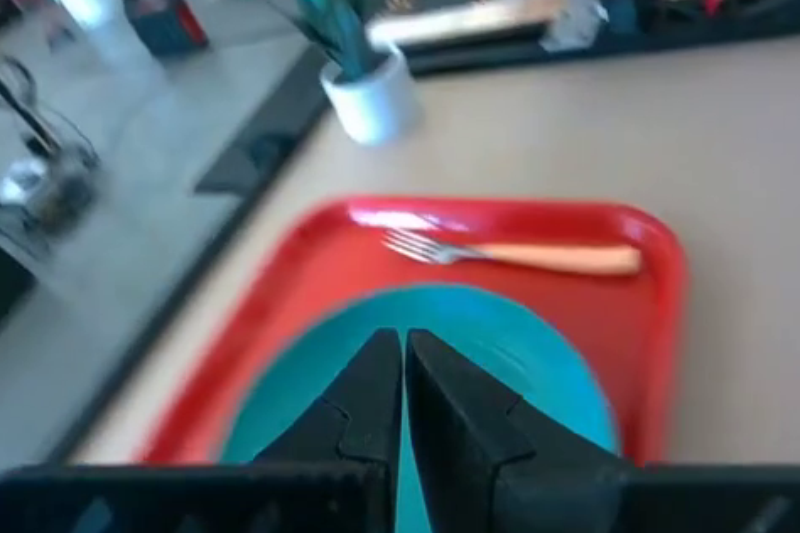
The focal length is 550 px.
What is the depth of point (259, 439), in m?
0.394
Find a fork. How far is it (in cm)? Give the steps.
Location: (517, 253)
Opposite edges: (385, 243), (642, 263)
Apparent size = √((642 − 385)² + (263 − 243)²) = 258 px
True size ≈ 21.4 cm
Distance = focal length × true size ÷ apparent size = 550 × 21.4 ÷ 258 = 45.6 cm
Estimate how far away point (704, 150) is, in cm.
44.5
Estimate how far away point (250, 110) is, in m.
3.154
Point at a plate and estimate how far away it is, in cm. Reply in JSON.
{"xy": [517, 370], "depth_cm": 35.4}
